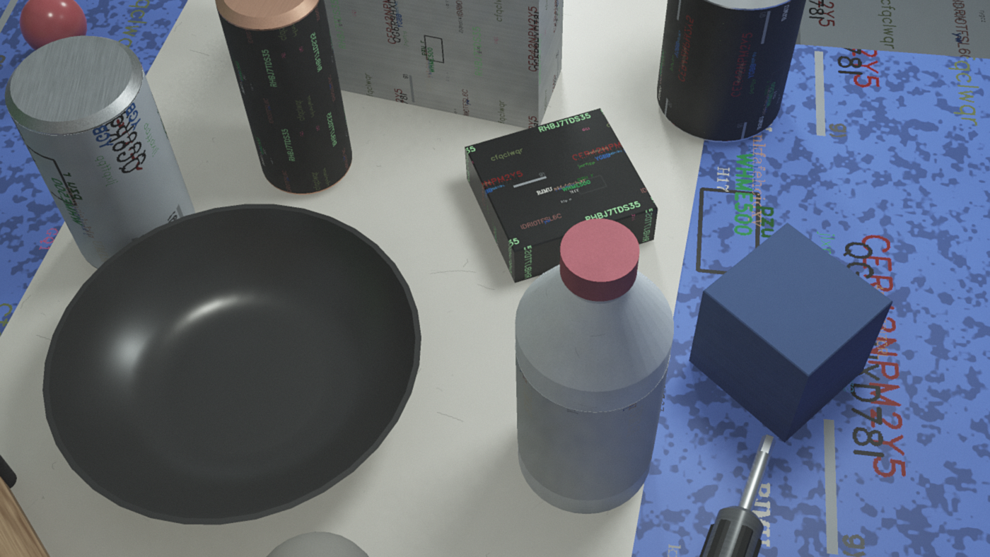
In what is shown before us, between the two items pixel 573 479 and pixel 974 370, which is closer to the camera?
pixel 573 479

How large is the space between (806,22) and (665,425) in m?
1.28

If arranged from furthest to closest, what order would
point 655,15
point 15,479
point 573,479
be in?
point 655,15 > point 15,479 > point 573,479

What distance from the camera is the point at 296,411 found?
60.0cm

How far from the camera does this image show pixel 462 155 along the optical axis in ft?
2.30

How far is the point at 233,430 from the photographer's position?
59.4 cm

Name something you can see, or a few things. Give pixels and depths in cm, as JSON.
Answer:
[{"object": "bottle", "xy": [590, 371], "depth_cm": 47.0}, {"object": "can", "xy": [97, 142], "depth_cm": 56.9}]

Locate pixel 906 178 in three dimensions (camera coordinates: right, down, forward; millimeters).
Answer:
(236, -57, 684)

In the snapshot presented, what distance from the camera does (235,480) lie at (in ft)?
1.89

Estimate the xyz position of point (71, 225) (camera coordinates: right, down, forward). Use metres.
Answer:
(-0.223, -0.028, 0.627)

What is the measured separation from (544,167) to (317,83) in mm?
131

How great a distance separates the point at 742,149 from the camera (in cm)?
70.0

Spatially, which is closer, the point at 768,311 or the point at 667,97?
the point at 768,311

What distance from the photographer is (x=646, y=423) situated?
20.26 inches

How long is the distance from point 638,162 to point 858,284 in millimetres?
173

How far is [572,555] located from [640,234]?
186 millimetres

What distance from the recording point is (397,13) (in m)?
0.67

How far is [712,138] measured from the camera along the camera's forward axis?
69.5 cm
